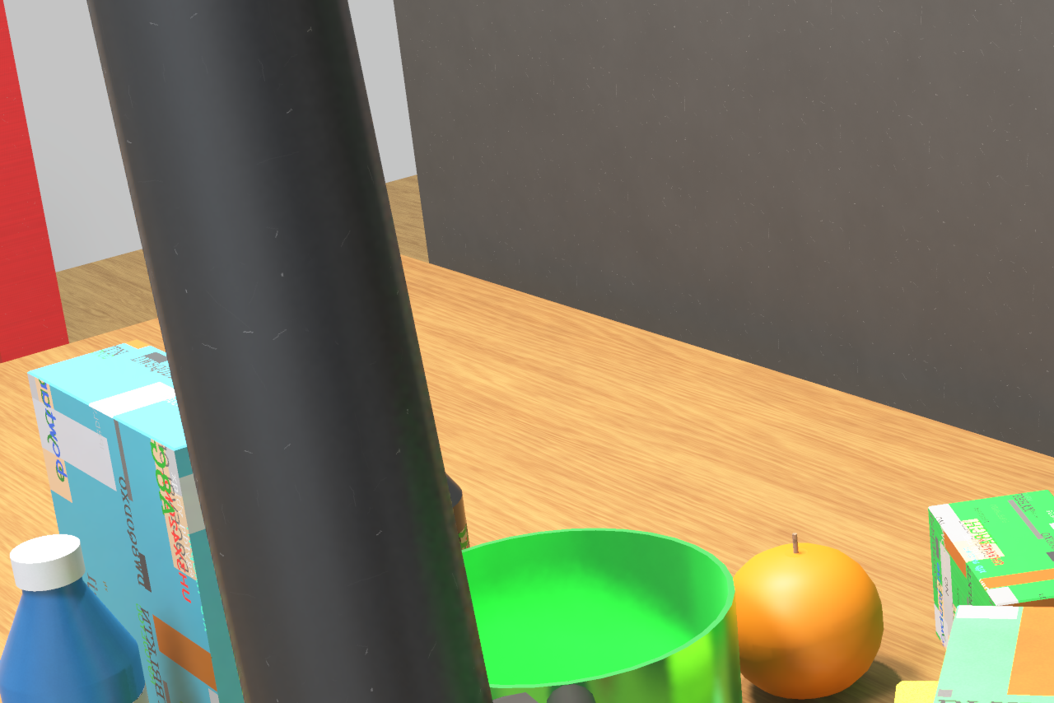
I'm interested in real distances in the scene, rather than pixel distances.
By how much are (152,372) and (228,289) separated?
1.548 ft

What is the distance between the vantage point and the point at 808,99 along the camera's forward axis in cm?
153.0

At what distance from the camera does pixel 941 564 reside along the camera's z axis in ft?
3.65

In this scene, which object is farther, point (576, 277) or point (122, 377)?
point (576, 277)

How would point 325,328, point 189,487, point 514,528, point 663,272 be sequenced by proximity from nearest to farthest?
point 325,328 → point 189,487 → point 514,528 → point 663,272

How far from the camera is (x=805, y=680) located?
42.02 inches

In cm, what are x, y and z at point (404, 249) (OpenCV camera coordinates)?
(-29.9, -24.9, 534.6)

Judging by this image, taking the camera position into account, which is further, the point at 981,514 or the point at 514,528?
the point at 514,528

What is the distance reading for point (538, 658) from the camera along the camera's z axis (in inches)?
43.84

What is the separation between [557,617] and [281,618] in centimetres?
51.9

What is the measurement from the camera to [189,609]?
3.197 ft

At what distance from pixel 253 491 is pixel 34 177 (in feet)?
10.48

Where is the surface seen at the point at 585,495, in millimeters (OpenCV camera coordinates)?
(37, 91, 1389)

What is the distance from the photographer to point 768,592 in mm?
1069

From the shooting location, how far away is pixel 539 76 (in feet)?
5.92

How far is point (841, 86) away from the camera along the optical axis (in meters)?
1.50

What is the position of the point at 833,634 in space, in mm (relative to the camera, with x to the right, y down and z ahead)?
(149, 137, 1060)

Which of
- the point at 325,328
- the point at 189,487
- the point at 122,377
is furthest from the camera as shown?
the point at 122,377

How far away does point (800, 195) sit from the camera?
156.6 cm

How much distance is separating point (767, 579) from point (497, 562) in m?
0.13

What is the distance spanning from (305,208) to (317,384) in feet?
0.15

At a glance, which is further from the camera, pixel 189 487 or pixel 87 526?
pixel 87 526

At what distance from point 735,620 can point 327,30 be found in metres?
0.49
